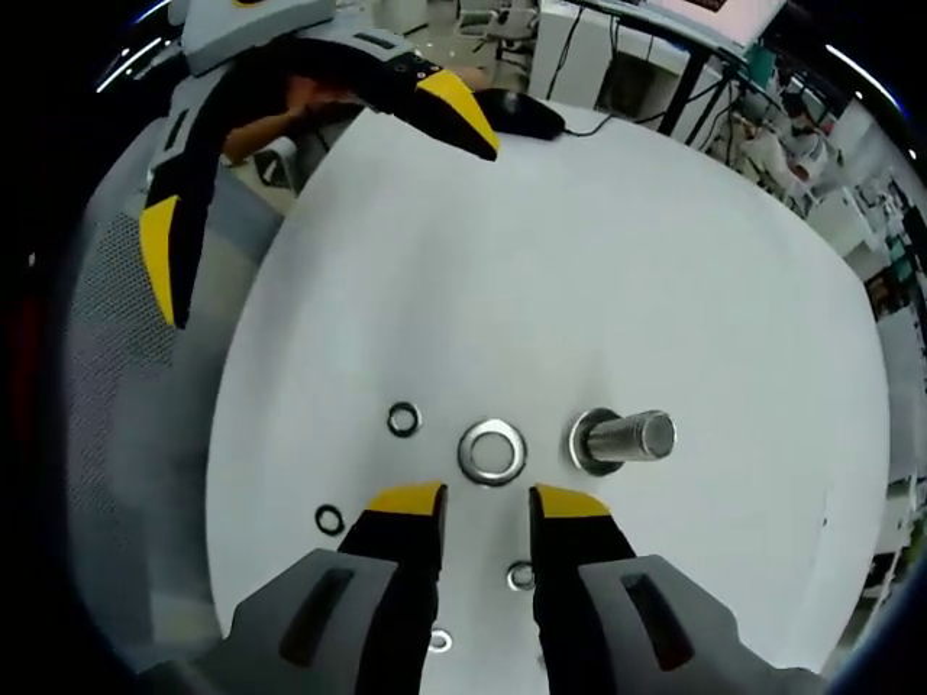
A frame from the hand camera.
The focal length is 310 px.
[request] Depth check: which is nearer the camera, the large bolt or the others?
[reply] The large bolt
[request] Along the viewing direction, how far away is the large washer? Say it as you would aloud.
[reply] Fifteen centimetres
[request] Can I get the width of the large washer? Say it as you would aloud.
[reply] Four centimetres
